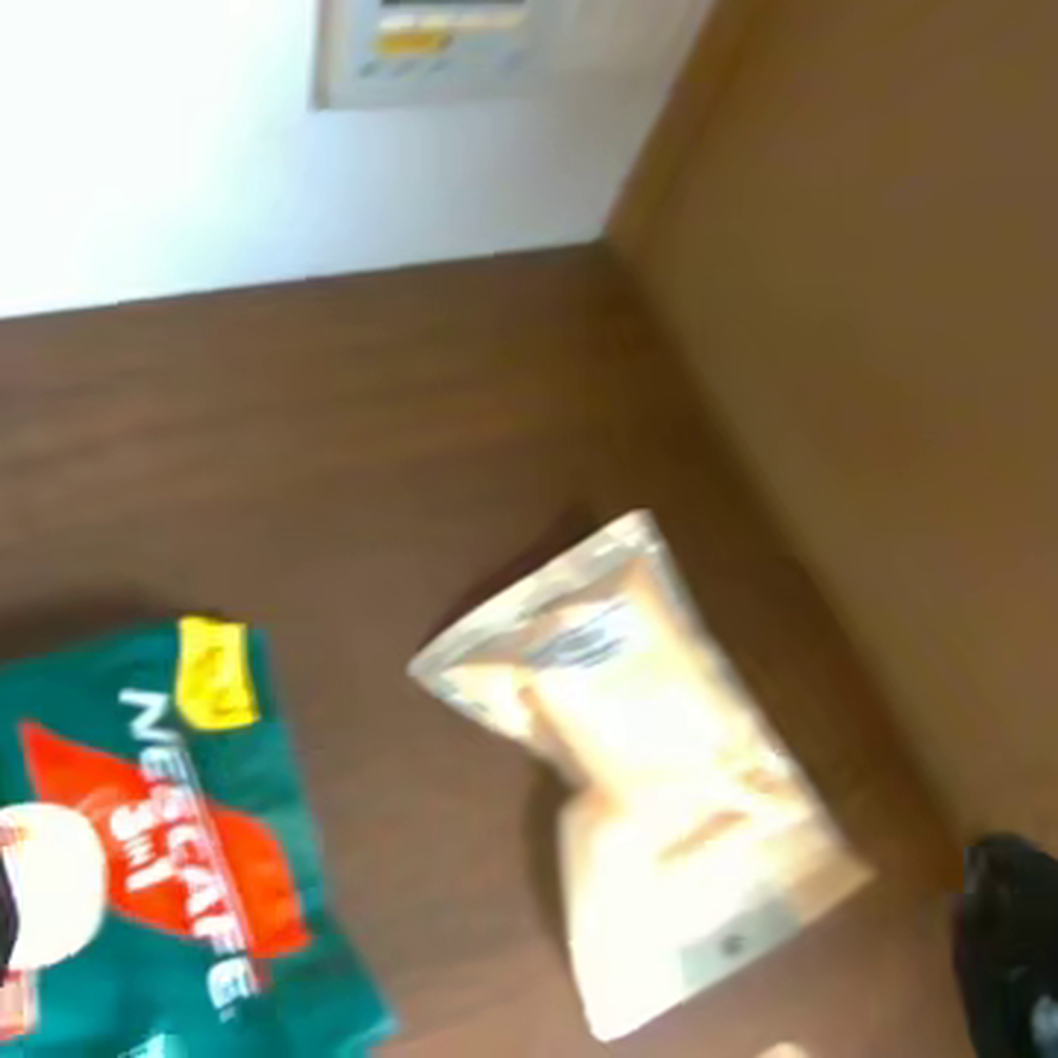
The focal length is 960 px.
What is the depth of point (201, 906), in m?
0.350
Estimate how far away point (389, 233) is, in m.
0.624
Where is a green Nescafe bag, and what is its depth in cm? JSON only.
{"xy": [83, 839], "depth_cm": 34.5}
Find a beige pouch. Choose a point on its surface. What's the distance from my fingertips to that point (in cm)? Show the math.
Where the fingertips would meet: at (483, 876), depth ≈ 9.5 cm
Beige pouch: at (656, 780), depth ≈ 47.8 cm
Ahead = object depth − fingertip depth = 47.8 − 9.5 = 38.3 cm
Right of the fingertips ≈ 8.6 cm
Down from the fingertips ≈ 9.3 cm
Straight-line distance = √(ahead² + right² + down²) = √(38.3² + 8.6² + 9.3²) = 40.3 cm
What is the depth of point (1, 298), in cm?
54.7
